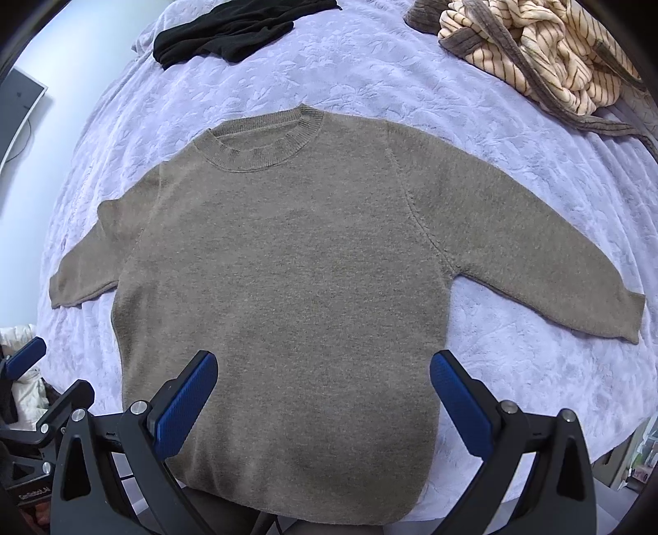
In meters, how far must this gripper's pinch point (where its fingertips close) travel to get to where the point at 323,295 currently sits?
0.111

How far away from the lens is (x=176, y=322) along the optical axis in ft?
0.855

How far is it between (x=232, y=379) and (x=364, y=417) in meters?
0.139

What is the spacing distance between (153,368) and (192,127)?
0.363 metres

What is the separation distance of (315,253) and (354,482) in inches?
9.42

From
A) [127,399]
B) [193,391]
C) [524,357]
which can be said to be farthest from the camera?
[127,399]

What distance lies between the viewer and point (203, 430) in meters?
0.231

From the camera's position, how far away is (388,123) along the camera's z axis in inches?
10.06

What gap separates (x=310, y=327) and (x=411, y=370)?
0.339ft

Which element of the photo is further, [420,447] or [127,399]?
[127,399]

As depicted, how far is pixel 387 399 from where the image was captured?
21.0 cm

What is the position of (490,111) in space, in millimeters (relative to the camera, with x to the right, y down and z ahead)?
(233, -234, 235)

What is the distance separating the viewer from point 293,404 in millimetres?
223

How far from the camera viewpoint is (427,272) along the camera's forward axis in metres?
0.224

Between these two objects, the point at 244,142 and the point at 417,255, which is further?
the point at 244,142

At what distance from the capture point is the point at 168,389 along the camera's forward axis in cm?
7.6

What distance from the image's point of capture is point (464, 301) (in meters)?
0.216

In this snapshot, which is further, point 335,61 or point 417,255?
point 335,61

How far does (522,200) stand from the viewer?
0.697ft

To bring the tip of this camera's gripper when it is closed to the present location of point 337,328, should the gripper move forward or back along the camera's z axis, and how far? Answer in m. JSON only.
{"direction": "forward", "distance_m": 0.102}

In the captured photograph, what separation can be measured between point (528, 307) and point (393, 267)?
15.8 cm

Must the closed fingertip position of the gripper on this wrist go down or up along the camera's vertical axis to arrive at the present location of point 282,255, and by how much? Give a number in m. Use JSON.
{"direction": "up", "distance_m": 0.061}

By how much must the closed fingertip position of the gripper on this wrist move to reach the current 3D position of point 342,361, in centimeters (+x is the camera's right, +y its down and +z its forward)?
(1.7, 3.9, 9.6)

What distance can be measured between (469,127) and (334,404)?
0.357m

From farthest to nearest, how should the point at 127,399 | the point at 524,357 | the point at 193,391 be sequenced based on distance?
the point at 127,399
the point at 524,357
the point at 193,391

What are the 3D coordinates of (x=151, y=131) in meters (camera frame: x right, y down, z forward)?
(-0.325, -0.280, 0.336)

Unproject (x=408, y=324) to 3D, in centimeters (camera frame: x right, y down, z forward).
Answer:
(7.9, 4.1, 22.1)
